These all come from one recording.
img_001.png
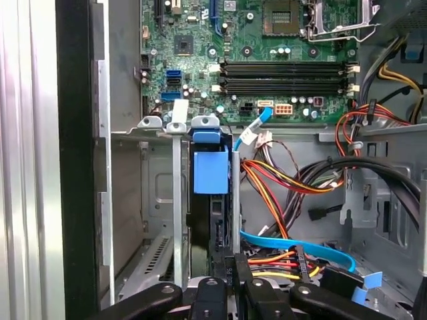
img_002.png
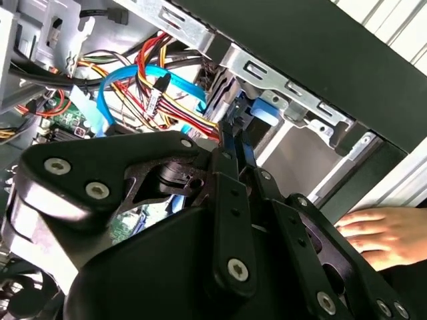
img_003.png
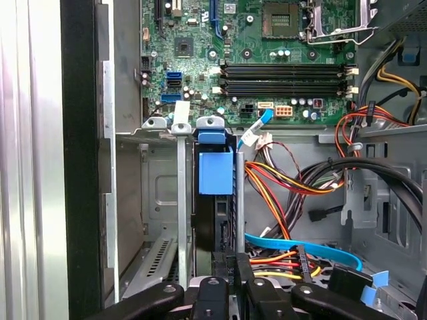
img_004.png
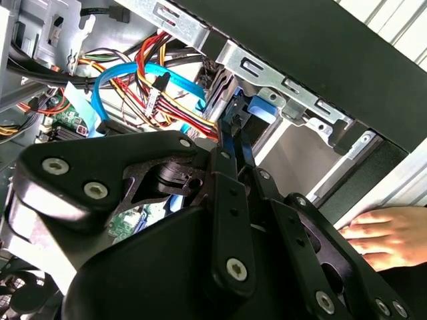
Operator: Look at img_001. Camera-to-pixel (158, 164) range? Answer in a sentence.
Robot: Pixel (158, 164) appears at a camera distance of 32.2 centimetres.
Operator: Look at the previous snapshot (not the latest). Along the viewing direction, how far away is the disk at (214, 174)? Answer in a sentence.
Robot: The disk at (214, 174) has a depth from the camera of 16.5 centimetres.
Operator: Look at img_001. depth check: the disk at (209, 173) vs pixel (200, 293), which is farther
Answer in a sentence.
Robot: For the disk at (209, 173) versus pixel (200, 293), the deeper object is the disk at (209, 173).
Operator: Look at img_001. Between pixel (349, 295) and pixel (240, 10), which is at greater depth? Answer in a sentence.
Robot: Of pixel (349, 295) and pixel (240, 10), the one farther from the camera is pixel (240, 10).
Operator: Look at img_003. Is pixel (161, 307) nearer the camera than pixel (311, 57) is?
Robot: yes
